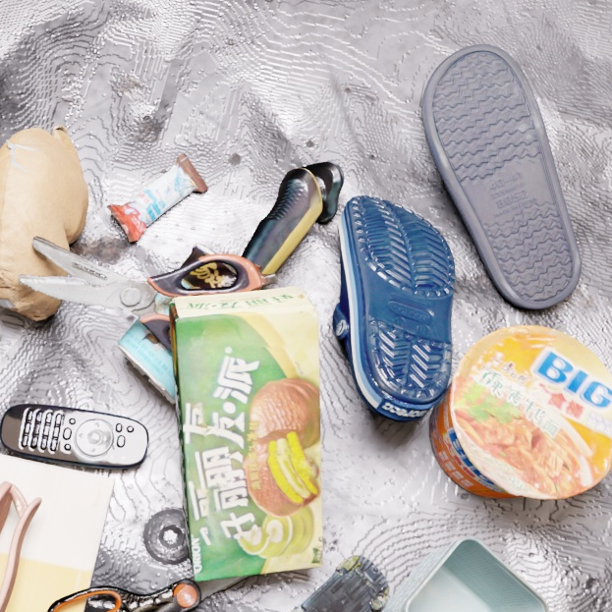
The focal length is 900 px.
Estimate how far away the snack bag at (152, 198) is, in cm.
90.6
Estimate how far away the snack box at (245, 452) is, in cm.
75.5
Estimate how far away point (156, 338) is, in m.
0.771
